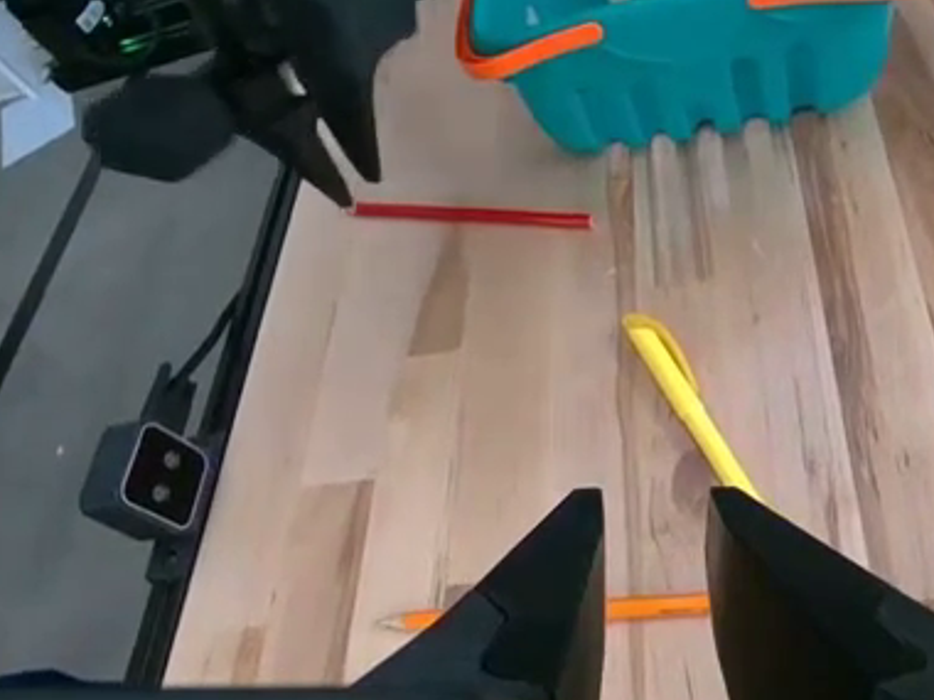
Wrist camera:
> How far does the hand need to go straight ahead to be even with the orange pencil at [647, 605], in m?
Roughly 0.169 m
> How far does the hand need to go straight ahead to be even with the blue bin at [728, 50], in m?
Roughly 0.316 m
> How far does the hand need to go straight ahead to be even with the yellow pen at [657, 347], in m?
Roughly 0.256 m
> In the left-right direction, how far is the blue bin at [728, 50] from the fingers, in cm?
5.6 cm right
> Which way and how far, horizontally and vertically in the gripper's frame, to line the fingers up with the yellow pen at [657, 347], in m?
0.021 m right; 0.058 m down
